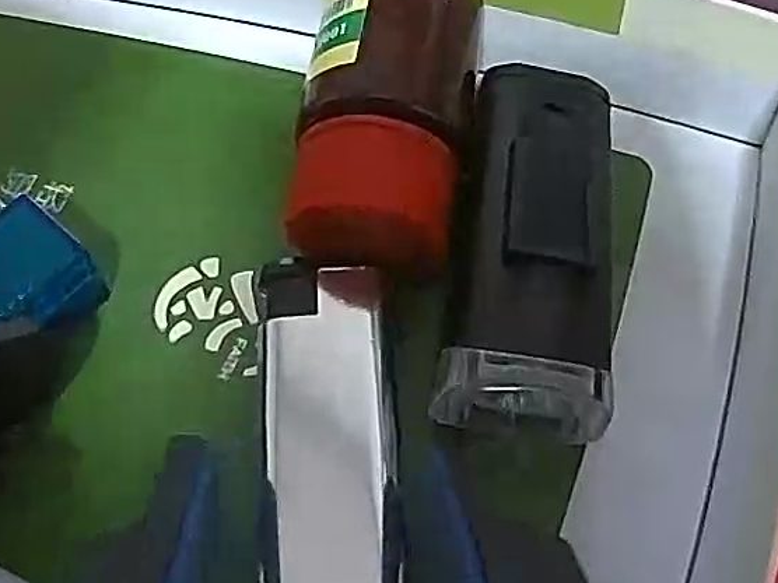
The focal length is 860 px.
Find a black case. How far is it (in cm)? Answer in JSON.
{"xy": [531, 234], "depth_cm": 13.0}
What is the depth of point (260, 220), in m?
0.165
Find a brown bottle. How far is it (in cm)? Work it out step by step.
Pixel: (391, 108)
Edges: (304, 97), (467, 122)
Apparent span = √((467 − 304)² + (122 − 97)²) = 165 px
Actual span ≈ 2.8 cm
Depth = focal length × actual span / apparent span = 860 × 2.8 / 165 = 14.6 cm
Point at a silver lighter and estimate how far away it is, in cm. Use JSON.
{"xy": [328, 499], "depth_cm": 12.5}
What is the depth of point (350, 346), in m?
0.138
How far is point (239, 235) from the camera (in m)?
0.163
